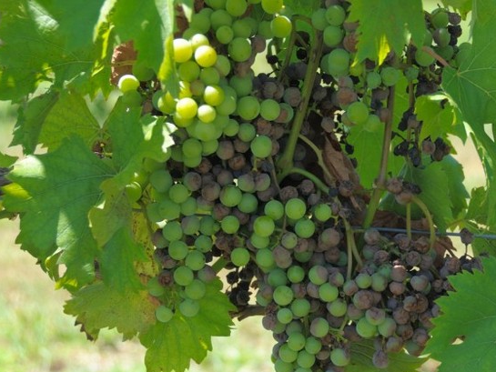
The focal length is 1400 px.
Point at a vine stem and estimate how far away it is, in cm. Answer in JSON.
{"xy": [382, 163], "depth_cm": 97.2}
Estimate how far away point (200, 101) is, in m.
0.929
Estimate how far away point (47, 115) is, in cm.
104.9
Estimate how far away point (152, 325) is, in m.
1.034
